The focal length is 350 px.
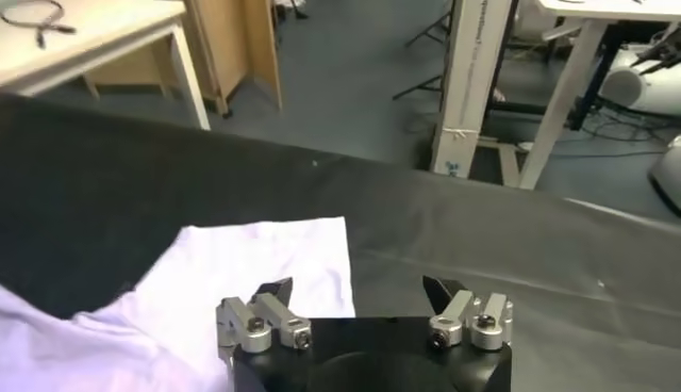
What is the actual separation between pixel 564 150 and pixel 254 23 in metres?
1.83

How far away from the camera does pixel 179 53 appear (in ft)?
3.41

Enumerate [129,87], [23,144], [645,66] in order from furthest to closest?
[129,87]
[645,66]
[23,144]

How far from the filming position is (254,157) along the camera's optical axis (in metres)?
0.41

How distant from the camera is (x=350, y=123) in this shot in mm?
2050

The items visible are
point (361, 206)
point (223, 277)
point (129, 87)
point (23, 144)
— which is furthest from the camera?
point (129, 87)

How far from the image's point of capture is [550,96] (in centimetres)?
225.5

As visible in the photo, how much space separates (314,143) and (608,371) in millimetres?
1754

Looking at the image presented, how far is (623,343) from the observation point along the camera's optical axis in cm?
24.5

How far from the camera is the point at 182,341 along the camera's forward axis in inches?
9.77

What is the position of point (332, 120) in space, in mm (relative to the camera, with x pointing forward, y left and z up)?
(2075, 60, 479)

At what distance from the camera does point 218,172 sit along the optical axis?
0.39 metres

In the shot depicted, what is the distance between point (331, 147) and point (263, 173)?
1.50 meters

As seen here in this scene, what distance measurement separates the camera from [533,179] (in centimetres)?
130.0

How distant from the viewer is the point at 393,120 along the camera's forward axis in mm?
2061

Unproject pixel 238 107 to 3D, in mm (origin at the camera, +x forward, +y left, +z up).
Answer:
(2210, 656, 599)

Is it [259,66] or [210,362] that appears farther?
[259,66]

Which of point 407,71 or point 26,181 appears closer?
point 26,181

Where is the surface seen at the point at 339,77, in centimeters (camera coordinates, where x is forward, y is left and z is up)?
(253.4, 1.9, 90.2)

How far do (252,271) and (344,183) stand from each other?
13.6 centimetres

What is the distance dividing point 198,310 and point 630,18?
43.61 inches

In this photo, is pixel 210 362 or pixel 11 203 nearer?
pixel 210 362

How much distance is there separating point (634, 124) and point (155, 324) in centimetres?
255.6
